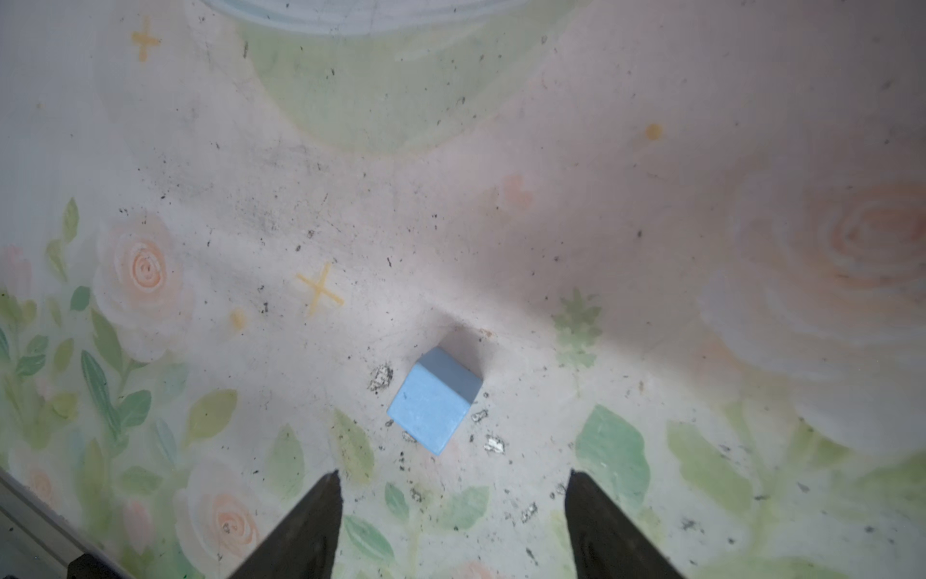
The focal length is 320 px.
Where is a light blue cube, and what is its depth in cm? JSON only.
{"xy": [435, 396], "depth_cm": 14.1}
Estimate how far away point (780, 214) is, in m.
0.126
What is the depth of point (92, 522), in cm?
27.0
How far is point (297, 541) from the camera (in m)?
0.068
